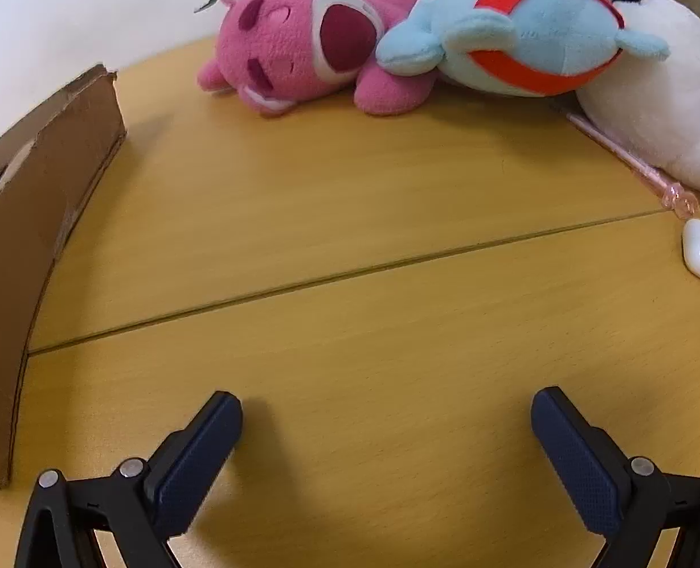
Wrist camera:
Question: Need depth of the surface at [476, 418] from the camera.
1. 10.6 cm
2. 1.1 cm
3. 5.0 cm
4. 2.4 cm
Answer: 1.

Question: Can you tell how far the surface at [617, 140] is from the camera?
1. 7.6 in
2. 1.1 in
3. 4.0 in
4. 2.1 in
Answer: 1.

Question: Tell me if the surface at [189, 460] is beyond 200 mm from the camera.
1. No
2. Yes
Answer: 1.

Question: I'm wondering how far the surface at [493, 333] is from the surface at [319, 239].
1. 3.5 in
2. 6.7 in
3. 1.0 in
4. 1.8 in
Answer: 1.

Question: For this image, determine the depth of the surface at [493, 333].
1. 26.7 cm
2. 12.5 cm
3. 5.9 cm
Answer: 2.

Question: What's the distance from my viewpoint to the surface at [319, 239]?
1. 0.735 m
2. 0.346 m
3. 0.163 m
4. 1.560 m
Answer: 3.

